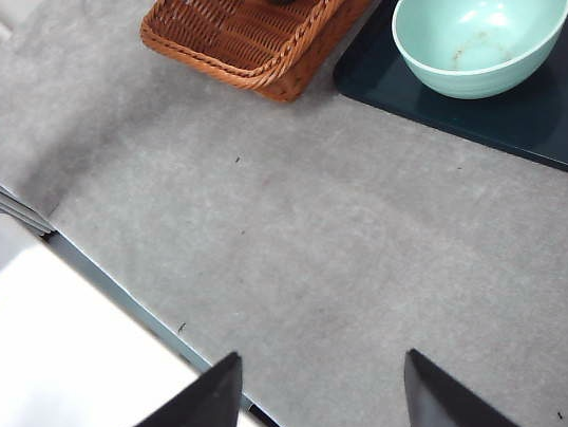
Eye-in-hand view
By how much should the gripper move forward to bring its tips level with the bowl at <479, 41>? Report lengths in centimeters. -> About 32.2 cm.
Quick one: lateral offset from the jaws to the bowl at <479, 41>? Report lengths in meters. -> Best guess: 0.129 m to the right.
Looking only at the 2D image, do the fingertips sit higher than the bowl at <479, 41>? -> No.
